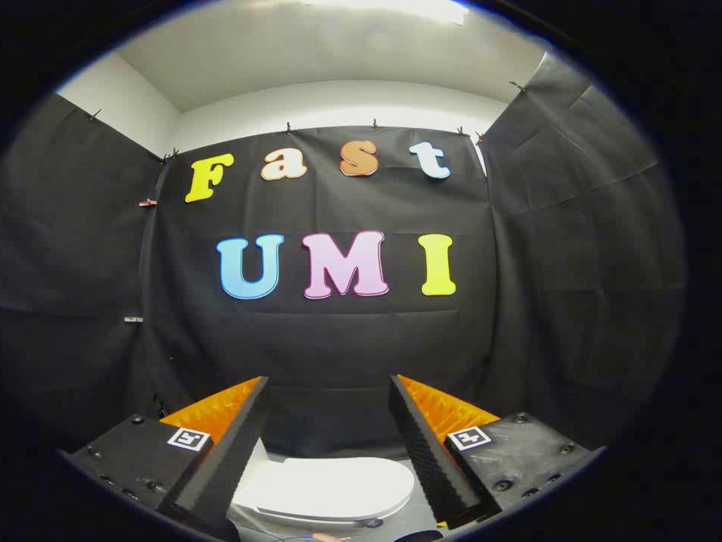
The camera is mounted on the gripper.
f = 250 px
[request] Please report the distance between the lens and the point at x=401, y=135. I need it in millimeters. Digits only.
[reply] 1353
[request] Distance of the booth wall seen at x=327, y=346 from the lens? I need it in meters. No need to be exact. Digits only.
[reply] 0.96
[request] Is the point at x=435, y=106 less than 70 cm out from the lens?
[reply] no
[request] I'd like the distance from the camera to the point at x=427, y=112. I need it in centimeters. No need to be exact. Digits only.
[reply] 145
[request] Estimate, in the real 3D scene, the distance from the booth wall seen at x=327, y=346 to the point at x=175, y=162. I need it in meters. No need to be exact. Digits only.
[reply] 1.76
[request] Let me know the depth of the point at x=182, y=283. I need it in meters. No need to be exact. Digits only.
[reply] 0.98
